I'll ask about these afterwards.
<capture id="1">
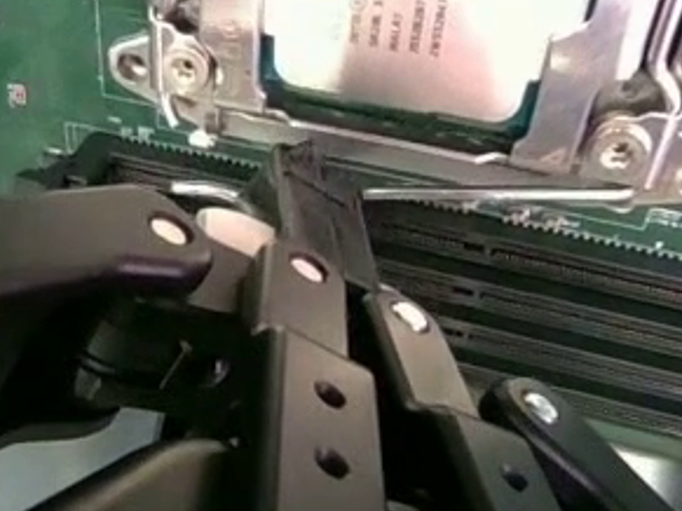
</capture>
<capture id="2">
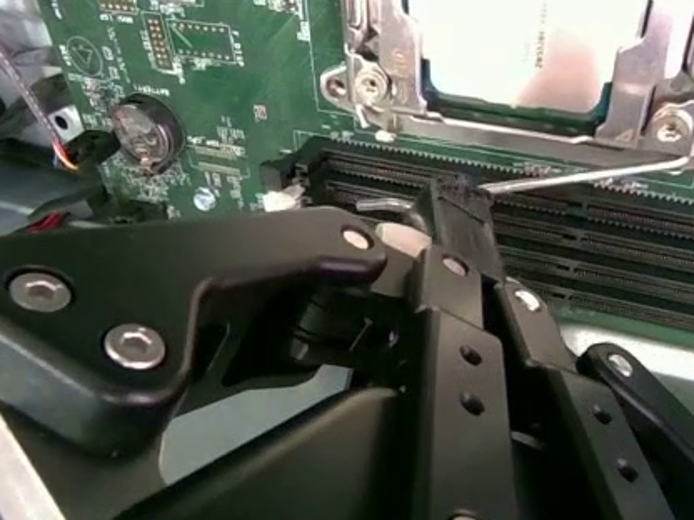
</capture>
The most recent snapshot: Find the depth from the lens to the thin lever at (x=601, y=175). 154 millimetres
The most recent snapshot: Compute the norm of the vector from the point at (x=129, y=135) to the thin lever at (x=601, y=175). 141 millimetres
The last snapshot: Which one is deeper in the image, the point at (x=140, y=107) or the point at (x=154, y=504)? the point at (x=140, y=107)
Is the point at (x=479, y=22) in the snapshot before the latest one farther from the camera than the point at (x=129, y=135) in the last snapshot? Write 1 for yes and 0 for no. 0
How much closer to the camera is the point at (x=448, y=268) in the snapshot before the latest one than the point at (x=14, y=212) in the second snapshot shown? 86 millimetres
